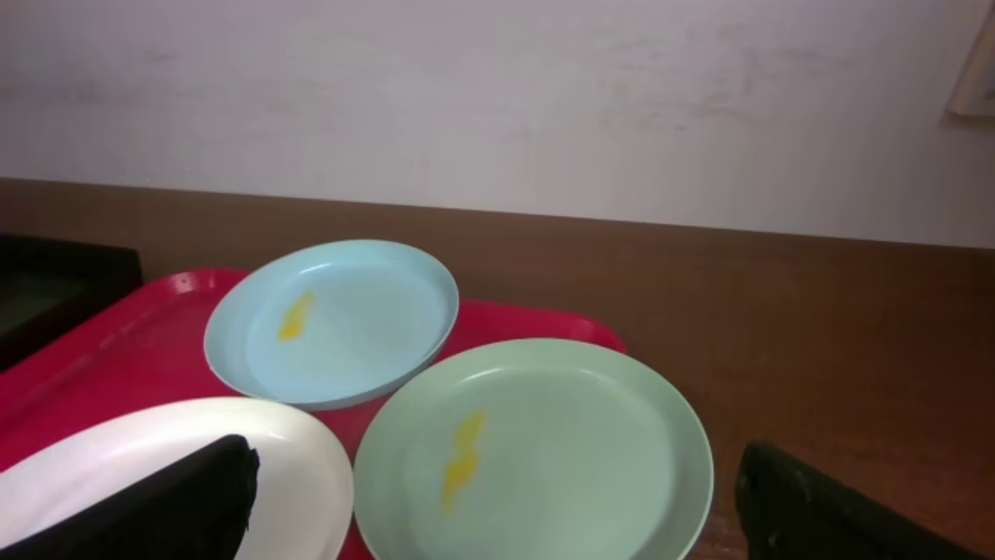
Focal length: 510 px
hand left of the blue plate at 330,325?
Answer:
no
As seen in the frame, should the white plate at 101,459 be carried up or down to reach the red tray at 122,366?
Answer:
up
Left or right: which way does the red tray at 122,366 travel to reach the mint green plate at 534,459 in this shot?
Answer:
right
